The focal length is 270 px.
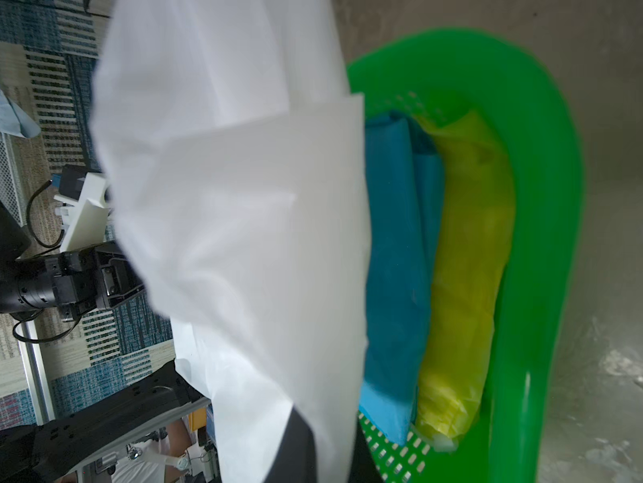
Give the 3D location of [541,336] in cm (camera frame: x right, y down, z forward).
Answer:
(7.3, 3.0, 9.0)

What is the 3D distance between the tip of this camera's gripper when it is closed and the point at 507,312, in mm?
73

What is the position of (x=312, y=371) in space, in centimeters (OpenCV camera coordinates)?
(-0.3, 3.5, 7.9)

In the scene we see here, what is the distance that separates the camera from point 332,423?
6.9 centimetres

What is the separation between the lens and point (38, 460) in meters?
0.377

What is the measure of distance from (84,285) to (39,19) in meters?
0.654

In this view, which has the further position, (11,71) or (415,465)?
(11,71)

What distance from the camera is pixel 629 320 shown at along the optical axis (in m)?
0.140

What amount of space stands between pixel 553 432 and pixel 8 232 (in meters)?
0.501

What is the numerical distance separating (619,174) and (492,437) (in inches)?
5.30

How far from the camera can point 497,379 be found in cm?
10.7

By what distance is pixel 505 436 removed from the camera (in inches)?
4.21

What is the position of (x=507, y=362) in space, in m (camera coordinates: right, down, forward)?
(0.070, 0.043, 0.102)

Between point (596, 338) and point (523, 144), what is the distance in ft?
0.441

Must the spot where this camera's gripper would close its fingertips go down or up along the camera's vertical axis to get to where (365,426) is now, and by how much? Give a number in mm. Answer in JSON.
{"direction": "down", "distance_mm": 82}

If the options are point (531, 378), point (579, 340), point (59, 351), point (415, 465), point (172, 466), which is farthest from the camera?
point (172, 466)

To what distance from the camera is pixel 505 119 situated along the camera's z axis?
0.093 m

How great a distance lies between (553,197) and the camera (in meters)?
0.083

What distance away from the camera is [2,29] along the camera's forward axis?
53.5cm

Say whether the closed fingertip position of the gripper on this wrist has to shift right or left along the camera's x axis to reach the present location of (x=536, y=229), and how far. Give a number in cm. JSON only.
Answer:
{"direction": "right", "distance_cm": 6.9}

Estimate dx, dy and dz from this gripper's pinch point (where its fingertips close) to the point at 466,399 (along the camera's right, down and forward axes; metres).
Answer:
(0.079, 0.031, 0.055)

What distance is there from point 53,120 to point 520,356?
2.870ft

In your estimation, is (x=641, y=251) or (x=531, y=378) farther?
(x=641, y=251)

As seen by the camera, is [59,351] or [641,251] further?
[59,351]

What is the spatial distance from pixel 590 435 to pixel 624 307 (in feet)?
0.255

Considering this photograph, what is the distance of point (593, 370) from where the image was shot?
0.155 metres

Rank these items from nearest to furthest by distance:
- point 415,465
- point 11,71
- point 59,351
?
point 415,465 → point 11,71 → point 59,351
